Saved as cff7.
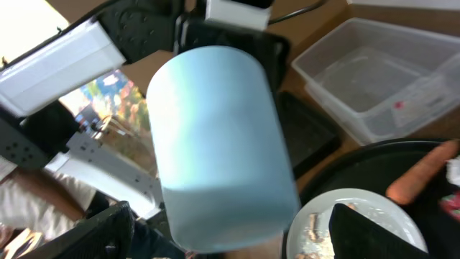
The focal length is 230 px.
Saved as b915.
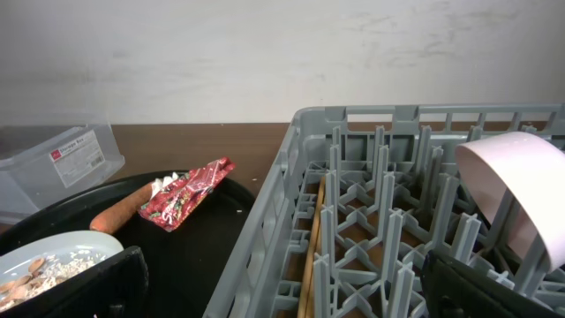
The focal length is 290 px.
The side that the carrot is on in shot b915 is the left.
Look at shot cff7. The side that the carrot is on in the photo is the right.
